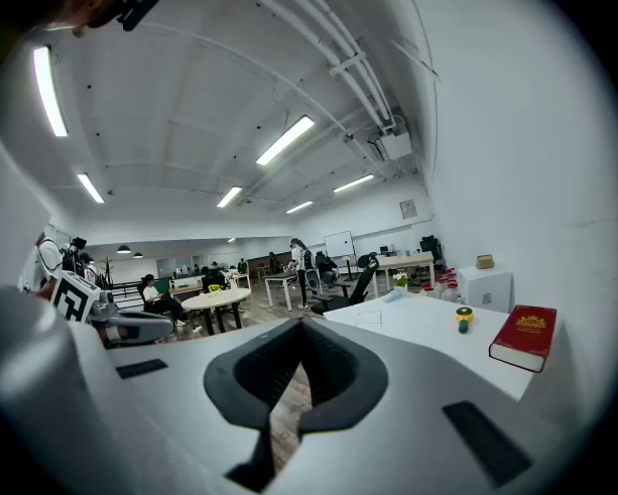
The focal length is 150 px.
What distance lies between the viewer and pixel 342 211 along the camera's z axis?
6088 mm

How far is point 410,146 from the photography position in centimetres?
255.4

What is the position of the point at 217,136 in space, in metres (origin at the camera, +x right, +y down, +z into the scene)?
(-1.944, -2.371, 2.496)

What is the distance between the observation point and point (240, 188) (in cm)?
337.4

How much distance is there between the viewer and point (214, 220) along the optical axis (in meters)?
4.96

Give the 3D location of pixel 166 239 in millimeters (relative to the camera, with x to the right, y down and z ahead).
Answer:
(-4549, -230, 3789)

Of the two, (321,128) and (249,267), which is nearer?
(321,128)

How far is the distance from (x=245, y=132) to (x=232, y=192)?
4.850 ft

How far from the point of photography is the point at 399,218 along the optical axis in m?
4.79

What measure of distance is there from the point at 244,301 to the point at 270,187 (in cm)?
394.1

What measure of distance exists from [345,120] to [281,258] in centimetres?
506.4

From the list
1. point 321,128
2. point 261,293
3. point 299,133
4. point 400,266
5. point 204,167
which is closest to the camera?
point 299,133

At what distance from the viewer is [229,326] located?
2709mm

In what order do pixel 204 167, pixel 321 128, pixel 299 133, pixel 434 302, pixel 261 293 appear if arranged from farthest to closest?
pixel 261 293 > pixel 204 167 > pixel 321 128 > pixel 299 133 > pixel 434 302

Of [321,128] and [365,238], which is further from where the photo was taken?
[365,238]

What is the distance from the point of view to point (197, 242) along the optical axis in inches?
192.98

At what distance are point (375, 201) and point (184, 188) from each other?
6595 mm

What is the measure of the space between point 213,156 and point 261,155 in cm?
182.4

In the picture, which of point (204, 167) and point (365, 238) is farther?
point (365, 238)

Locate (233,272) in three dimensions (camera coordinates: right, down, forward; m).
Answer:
(-1.045, 0.355, 1.968)

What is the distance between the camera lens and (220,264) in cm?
537.3

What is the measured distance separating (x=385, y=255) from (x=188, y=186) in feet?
22.67

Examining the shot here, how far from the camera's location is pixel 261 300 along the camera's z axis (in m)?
4.35
